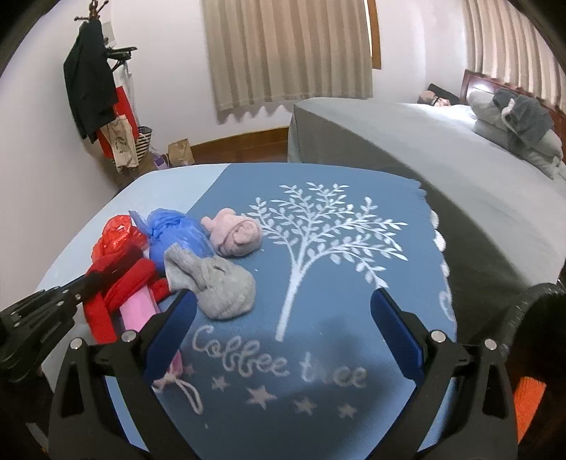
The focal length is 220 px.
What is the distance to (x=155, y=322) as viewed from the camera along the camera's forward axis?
74 mm

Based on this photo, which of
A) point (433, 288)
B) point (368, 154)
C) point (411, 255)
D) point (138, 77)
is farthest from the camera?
point (138, 77)

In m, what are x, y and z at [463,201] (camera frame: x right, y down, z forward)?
(0.399, -0.067, 0.356)

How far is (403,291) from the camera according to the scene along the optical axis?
162 millimetres

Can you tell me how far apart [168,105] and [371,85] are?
6.610 ft

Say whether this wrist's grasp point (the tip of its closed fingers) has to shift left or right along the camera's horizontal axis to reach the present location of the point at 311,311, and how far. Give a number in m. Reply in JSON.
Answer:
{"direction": "right", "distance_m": 0.020}

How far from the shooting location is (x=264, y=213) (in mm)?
262

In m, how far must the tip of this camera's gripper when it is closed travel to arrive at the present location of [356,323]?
0.065

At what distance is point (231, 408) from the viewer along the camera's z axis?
105 mm

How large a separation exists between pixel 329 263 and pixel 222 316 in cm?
10.4

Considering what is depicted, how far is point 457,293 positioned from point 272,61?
2037 mm

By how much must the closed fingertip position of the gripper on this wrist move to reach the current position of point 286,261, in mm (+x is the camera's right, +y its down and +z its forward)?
(0, -9, 73)

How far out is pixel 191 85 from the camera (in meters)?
1.499

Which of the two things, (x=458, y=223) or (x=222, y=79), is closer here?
(x=458, y=223)

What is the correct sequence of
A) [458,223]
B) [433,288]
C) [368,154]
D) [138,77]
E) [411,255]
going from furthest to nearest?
[138,77] > [368,154] > [458,223] > [411,255] > [433,288]

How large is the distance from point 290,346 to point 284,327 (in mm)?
17

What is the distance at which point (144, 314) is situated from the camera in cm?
13.9

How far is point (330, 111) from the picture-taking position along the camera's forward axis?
3.350 ft

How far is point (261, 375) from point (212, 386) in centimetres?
3.7

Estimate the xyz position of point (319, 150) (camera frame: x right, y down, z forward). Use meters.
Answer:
(0.198, -0.464, 1.162)

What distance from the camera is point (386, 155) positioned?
1.946 ft

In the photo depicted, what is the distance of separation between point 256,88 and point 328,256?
1.941 meters

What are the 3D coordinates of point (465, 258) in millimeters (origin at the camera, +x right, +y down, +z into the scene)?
(398, 59, 349)

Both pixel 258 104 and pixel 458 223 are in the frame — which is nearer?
pixel 458 223

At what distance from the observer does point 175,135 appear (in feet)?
5.760

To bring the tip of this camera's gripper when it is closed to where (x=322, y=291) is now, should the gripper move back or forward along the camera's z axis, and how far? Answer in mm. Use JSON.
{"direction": "forward", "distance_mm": 44}
